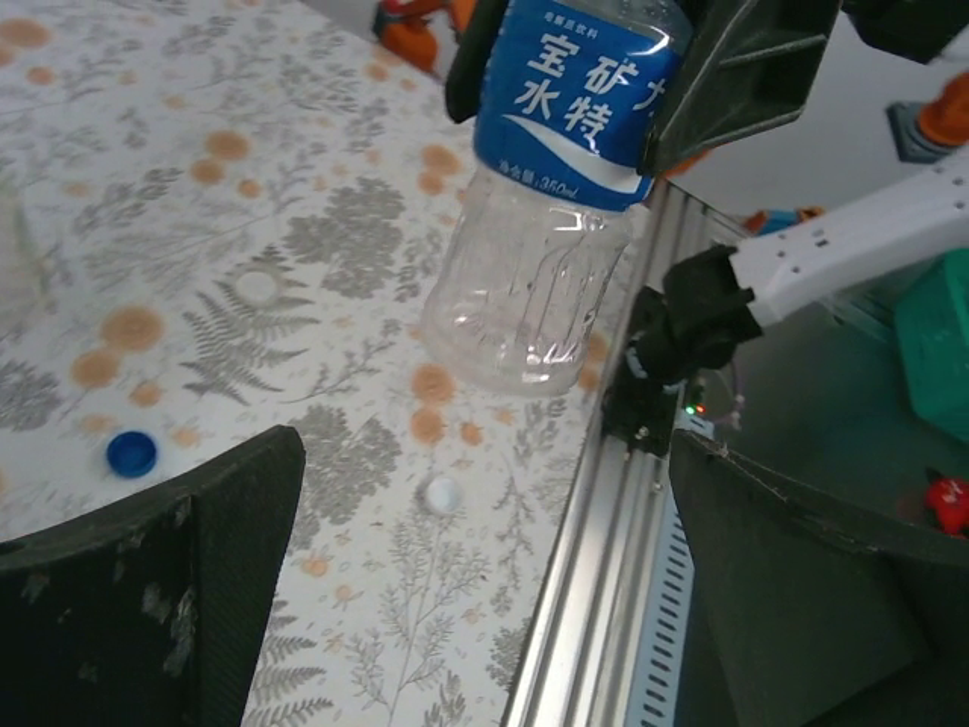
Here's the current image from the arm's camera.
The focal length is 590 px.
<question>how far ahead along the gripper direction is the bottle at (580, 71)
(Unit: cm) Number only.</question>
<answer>7.8</answer>
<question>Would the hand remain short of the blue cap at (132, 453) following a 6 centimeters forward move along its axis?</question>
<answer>Yes.</answer>
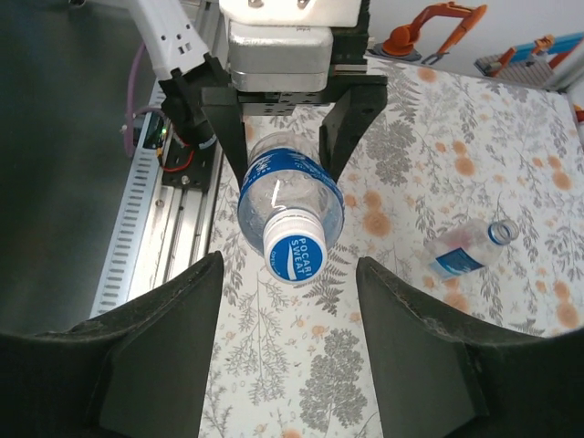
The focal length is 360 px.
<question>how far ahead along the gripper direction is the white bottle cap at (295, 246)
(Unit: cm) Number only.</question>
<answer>1.3</answer>
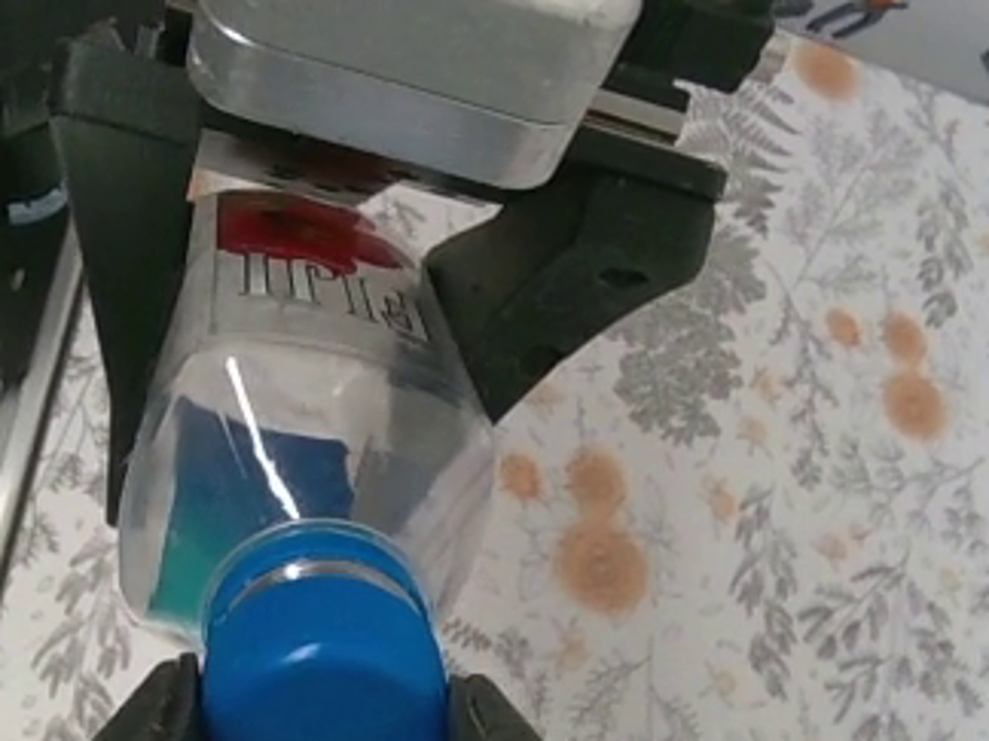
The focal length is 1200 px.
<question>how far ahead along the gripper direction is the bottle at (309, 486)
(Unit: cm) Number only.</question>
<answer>3.8</answer>
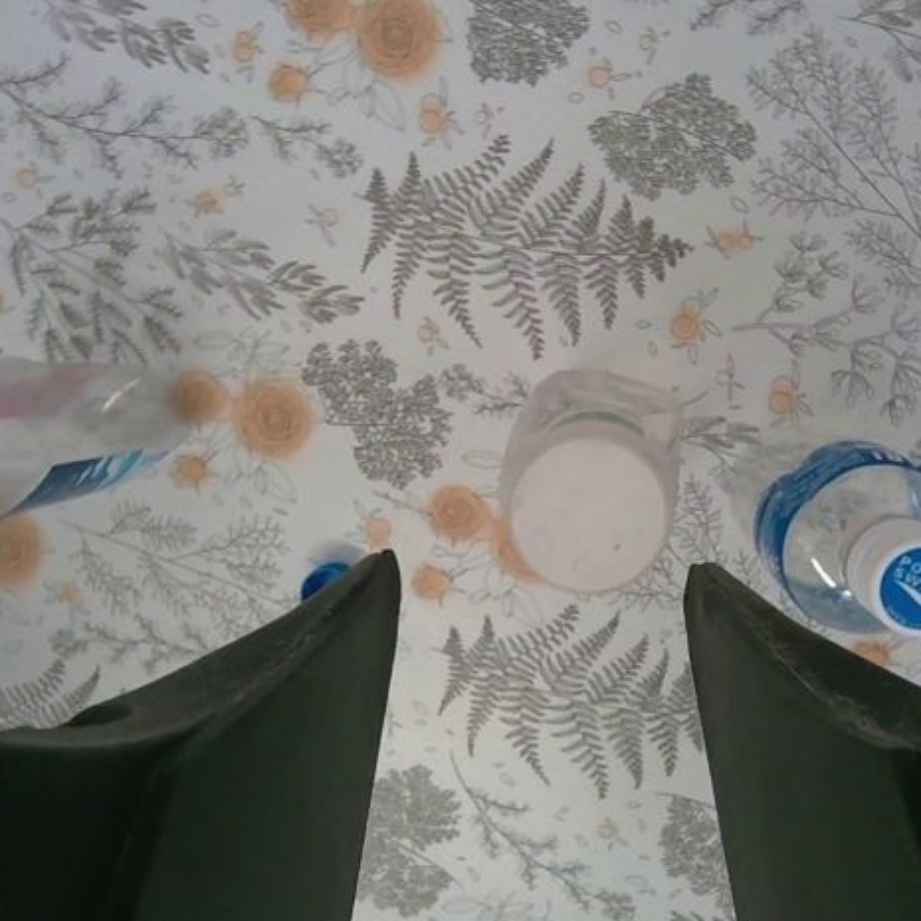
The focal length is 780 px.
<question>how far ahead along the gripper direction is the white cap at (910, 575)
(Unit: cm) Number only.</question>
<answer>3.9</answer>
